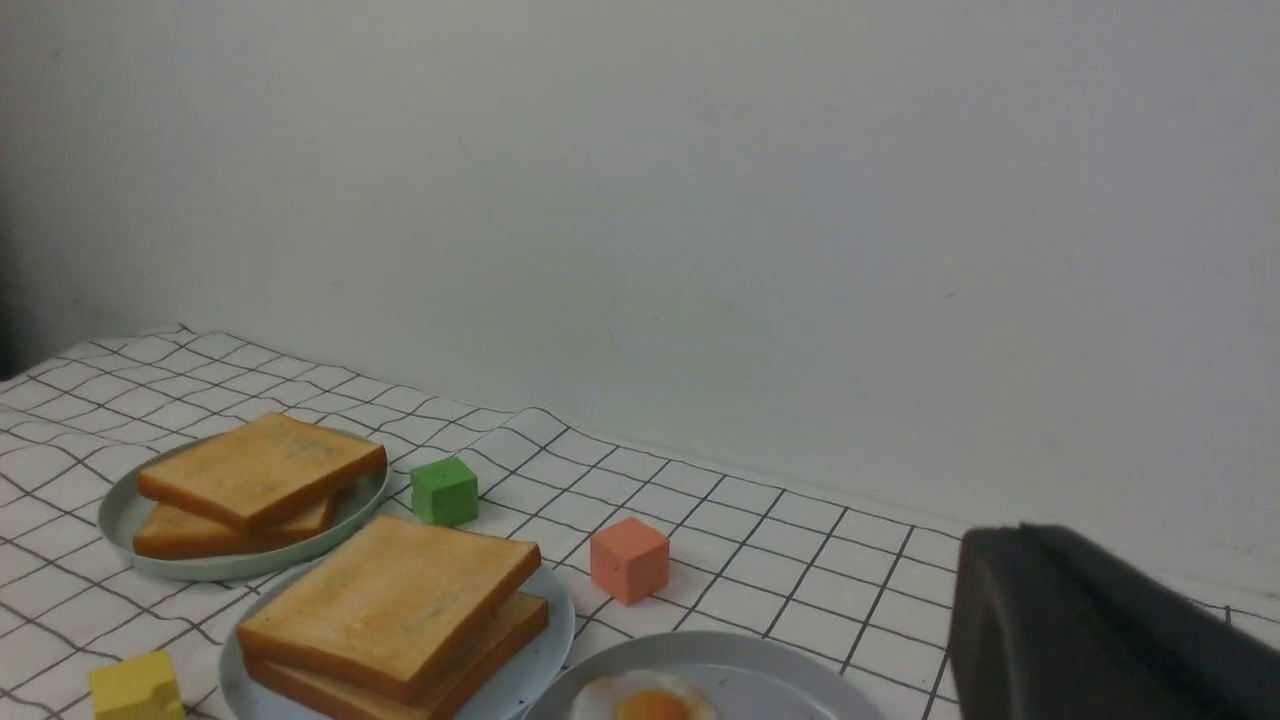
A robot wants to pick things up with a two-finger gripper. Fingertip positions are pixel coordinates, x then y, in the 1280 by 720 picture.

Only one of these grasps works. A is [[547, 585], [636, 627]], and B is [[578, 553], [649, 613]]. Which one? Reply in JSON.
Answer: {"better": "B", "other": "misses"}

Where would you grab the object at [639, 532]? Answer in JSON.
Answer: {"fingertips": [[578, 598], [673, 547]]}

